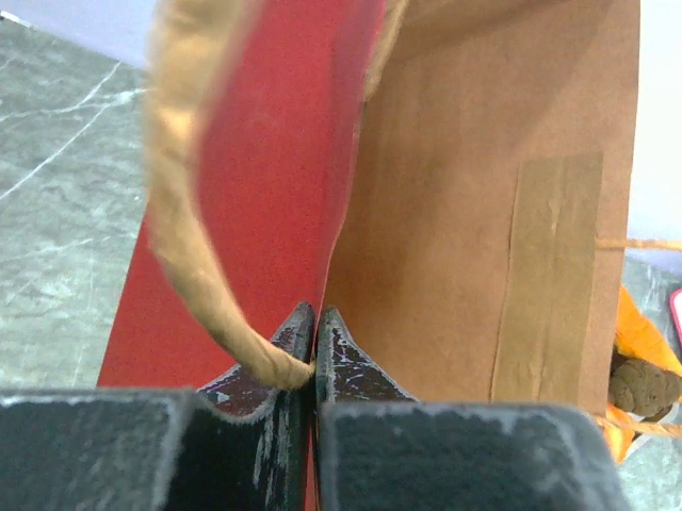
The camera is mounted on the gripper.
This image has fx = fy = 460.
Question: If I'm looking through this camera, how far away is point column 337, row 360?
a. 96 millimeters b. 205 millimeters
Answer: a.

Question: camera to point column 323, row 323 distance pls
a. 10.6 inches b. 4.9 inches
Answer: b.

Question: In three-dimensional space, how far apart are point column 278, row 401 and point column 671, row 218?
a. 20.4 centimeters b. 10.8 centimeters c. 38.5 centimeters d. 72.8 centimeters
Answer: d.

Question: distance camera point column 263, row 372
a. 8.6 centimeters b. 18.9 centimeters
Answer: a.

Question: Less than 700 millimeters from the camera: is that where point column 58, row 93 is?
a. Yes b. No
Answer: a.

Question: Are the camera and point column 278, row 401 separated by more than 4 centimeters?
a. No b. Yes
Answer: b.

